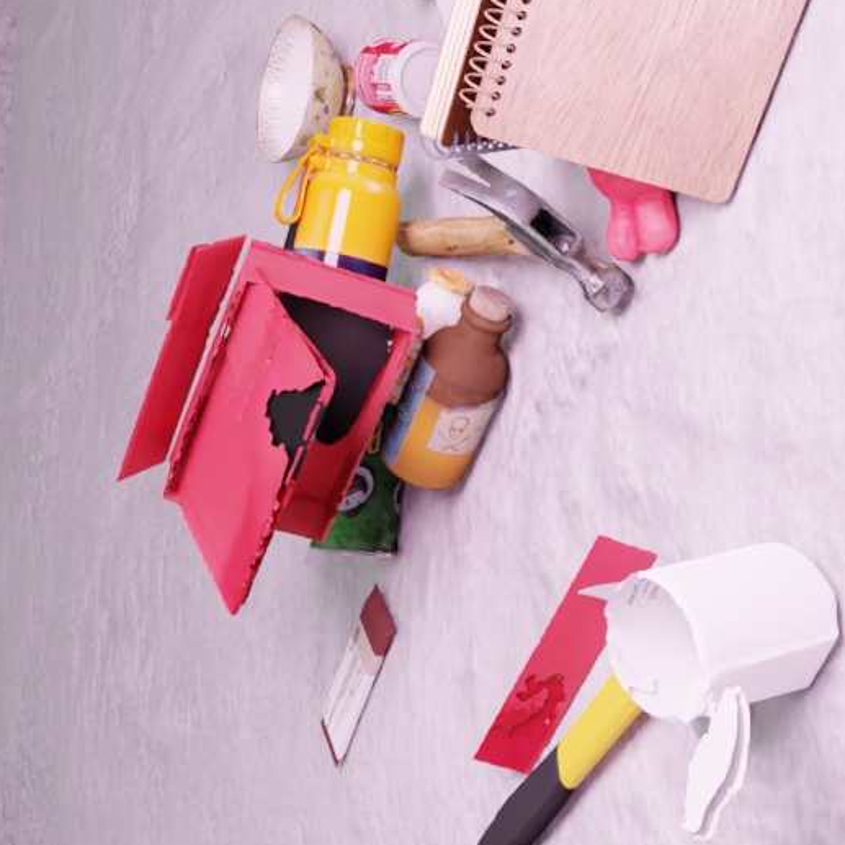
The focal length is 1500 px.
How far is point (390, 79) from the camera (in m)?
1.22
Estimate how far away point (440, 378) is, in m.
1.06
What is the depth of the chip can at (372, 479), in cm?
122.7
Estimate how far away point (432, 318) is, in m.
1.13
